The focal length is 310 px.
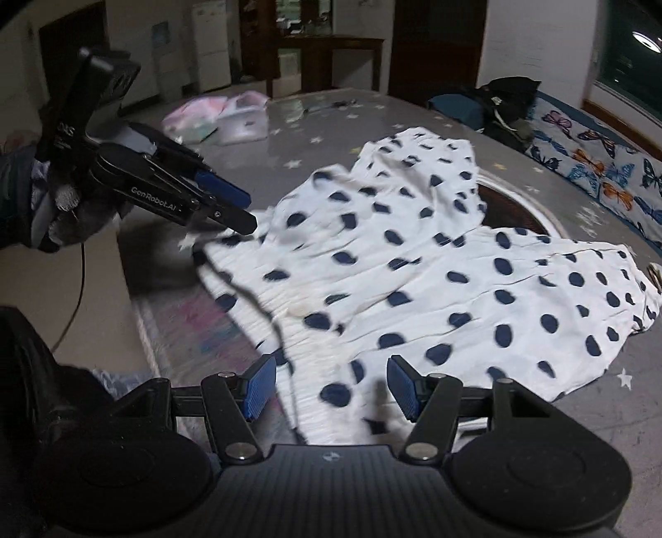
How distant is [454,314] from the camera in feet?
0.738

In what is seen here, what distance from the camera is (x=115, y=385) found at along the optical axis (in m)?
0.247

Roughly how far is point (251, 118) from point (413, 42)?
2450mm

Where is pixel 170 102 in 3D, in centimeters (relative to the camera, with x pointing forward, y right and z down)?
(332.2, -225.2, -259.3)

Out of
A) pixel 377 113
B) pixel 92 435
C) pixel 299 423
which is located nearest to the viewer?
pixel 92 435

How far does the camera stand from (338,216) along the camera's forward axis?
284 millimetres

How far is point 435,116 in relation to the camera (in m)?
0.602

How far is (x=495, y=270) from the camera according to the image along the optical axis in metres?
0.259

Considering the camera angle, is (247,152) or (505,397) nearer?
(505,397)

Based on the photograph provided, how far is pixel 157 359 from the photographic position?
7.99 inches

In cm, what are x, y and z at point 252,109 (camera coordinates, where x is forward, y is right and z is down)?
(42.8, -12.7, -28.9)

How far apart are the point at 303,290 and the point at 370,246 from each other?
2.99 inches

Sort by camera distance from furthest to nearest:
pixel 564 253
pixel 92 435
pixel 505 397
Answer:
pixel 564 253 → pixel 505 397 → pixel 92 435

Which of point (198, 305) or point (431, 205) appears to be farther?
point (431, 205)

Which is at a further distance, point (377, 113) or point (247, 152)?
point (377, 113)

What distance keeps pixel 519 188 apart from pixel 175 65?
4794 mm

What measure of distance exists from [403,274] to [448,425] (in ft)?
0.629

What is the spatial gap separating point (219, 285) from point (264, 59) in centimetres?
406.3

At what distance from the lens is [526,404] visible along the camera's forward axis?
0.069m

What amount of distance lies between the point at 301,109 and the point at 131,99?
4.434 metres

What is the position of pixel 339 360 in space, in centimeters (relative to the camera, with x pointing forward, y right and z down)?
(19.2, 0.5, 4.7)

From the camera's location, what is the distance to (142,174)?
162 mm

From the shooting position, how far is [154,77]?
10.216 ft
